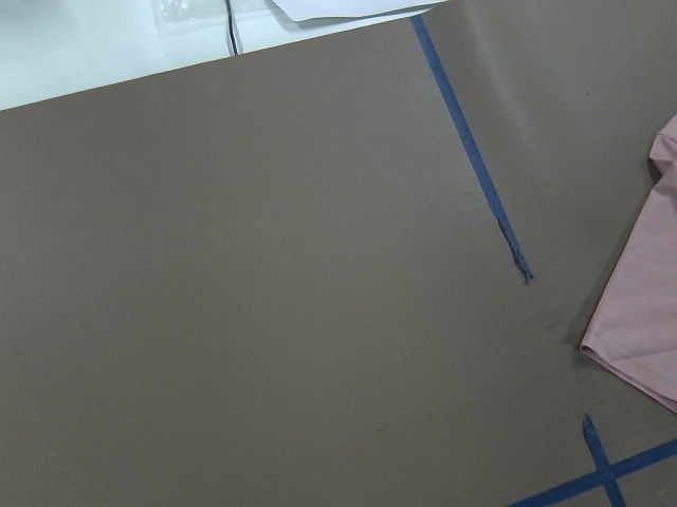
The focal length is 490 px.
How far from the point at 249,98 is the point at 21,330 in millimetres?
244

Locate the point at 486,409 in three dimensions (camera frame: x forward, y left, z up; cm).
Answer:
(35.5, -10.6, -11.0)

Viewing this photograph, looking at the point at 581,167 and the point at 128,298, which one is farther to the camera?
the point at 581,167

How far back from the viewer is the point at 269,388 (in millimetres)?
348

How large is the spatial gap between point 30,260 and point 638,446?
464 millimetres

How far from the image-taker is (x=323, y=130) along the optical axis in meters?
0.404

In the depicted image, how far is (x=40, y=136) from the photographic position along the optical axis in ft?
1.266

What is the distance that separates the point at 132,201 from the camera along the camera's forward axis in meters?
0.377

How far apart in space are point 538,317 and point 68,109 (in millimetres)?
405

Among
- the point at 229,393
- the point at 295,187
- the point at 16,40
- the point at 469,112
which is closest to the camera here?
the point at 229,393

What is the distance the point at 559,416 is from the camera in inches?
14.06

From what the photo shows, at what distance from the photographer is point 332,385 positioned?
35.2 centimetres

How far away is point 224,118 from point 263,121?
3.2 cm

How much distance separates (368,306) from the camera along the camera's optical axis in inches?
14.51

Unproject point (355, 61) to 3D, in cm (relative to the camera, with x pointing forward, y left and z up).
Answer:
(42.3, -1.5, 16.8)

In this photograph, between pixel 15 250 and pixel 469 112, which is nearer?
pixel 15 250

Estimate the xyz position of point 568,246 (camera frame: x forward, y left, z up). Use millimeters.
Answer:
(393, -183, 8)

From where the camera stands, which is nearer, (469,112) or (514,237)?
(514,237)

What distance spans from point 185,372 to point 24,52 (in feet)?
1.278

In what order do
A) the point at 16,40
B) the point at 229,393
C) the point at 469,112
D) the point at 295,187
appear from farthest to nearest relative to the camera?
1. the point at 16,40
2. the point at 469,112
3. the point at 295,187
4. the point at 229,393

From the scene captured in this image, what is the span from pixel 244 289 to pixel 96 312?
0.348ft

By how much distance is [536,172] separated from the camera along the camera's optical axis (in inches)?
16.04

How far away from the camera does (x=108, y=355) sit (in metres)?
0.347
